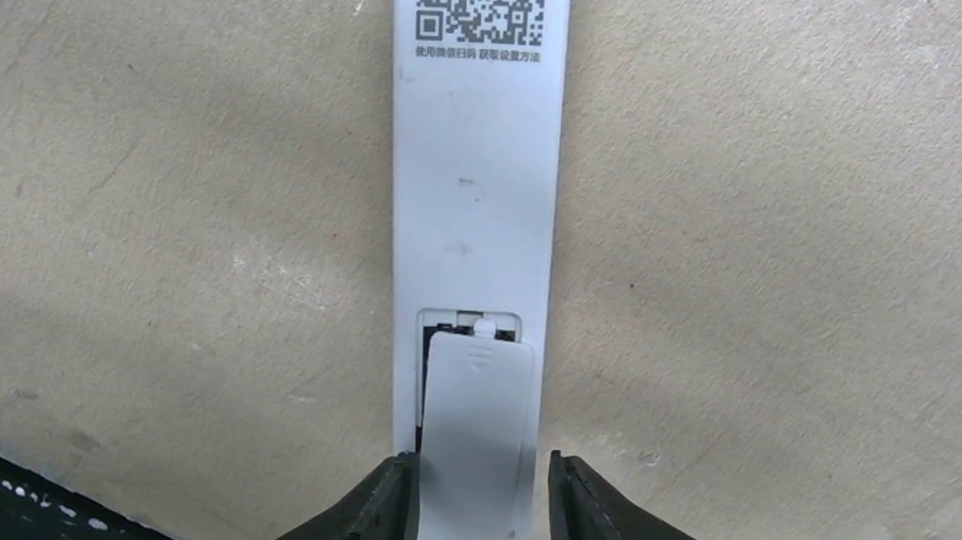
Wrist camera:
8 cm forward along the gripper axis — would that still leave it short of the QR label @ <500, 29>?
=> No.
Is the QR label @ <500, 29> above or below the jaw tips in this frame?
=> Above.
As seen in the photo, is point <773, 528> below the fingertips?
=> Yes.
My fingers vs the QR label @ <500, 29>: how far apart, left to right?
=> Right: 0.4 cm.
